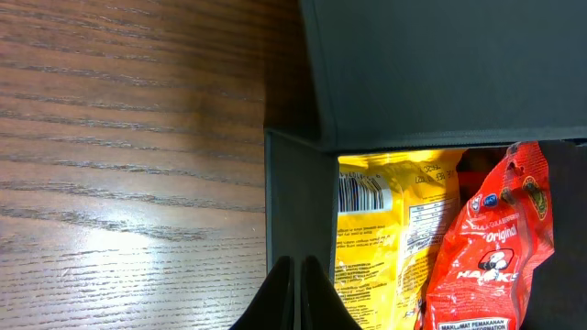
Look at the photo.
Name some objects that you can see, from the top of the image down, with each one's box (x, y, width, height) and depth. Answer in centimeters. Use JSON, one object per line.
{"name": "black box", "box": [265, 0, 322, 329], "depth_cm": 9.7}
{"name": "red candy packet", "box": [424, 142, 130, 188], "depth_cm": 16.5}
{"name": "yellow plastic packet", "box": [335, 149, 129, 181], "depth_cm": 15.0}

